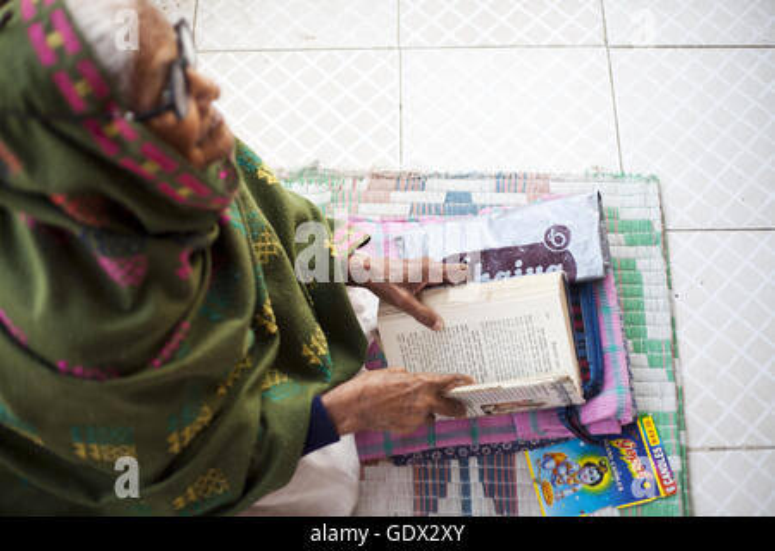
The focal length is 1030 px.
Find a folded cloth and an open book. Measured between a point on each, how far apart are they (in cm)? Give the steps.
Folded cloth: pixel (505, 426), depth ≈ 123.9 cm
Open book: pixel (493, 343), depth ≈ 118.3 cm
Offset across the image ≈ 10.5 cm
Depth offset = 123.9 - 118.3 = 5.6 cm
Straight-line distance = sqrt(offset across the image^2 + depth offset^2) = sqrt(10.5^2 + 5.6^2) = 11.9 cm
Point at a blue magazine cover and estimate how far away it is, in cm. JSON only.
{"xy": [601, 472], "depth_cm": 122.5}
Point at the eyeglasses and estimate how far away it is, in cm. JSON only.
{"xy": [174, 78], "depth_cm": 82.2}
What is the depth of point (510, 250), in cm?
125.1
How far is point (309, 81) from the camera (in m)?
1.476
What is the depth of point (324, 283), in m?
1.146
